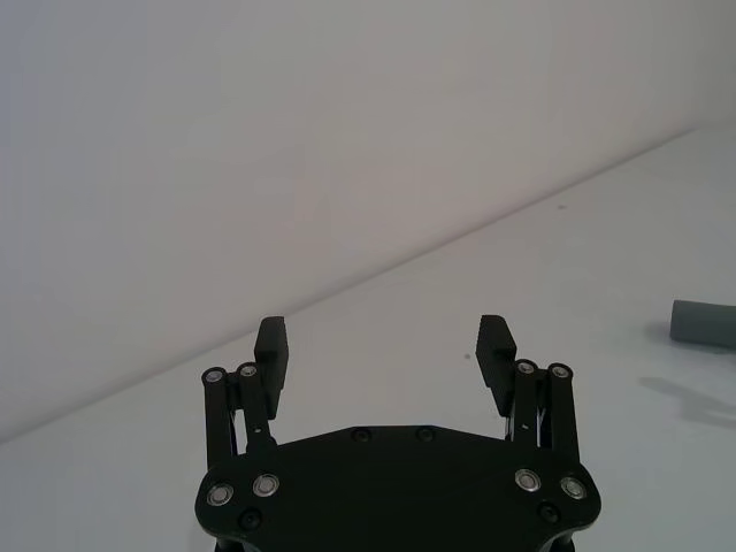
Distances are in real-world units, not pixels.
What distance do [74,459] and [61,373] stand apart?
0.083 metres

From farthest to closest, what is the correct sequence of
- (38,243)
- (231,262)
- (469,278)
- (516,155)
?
(516,155) → (469,278) → (231,262) → (38,243)

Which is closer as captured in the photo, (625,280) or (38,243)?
(38,243)

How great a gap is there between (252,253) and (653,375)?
35.8 centimetres

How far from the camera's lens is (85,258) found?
37.6cm

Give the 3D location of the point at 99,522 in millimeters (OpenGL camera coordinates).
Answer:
(-185, -169, -309)

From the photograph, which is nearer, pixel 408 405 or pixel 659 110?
pixel 408 405

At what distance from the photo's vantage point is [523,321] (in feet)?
1.359

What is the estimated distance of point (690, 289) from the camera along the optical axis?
0.420 m

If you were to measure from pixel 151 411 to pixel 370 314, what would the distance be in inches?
8.84

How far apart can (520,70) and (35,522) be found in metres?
0.643

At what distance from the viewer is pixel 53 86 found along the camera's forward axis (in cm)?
31.6

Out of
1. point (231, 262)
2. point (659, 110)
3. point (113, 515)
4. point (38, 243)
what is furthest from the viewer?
point (659, 110)

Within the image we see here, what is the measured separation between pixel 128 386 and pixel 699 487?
462 mm

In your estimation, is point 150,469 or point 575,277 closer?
point 150,469

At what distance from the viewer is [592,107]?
0.621m

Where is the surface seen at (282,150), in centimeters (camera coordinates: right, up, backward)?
(-7.9, 12.0, -42.3)

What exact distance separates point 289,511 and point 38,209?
358 mm

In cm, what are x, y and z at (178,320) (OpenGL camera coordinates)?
(-18.2, -4.1, -43.7)

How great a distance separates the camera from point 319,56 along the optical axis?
1.348 ft

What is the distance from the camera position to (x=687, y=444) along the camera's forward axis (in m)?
0.284

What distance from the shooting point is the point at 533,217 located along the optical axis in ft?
1.972

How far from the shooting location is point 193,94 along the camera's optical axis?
36.6cm
